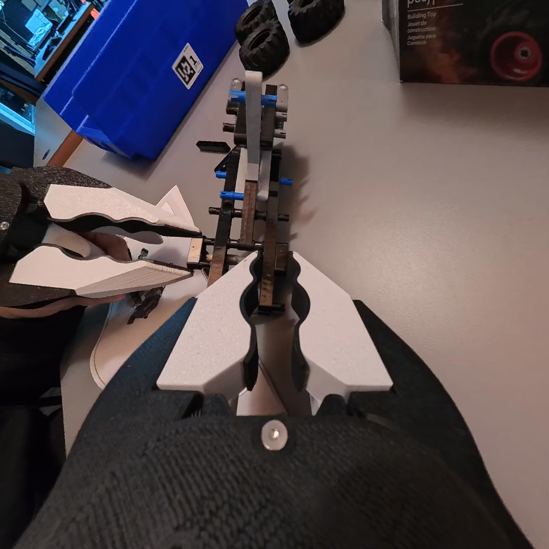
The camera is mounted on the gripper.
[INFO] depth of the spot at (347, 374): 6.6 centimeters
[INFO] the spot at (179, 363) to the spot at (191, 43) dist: 41.2 centimeters
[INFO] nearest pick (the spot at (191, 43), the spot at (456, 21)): the spot at (456, 21)
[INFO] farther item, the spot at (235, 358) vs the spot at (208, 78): the spot at (208, 78)
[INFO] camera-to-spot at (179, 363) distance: 6.9 centimeters
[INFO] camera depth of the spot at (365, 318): 8.4 centimeters
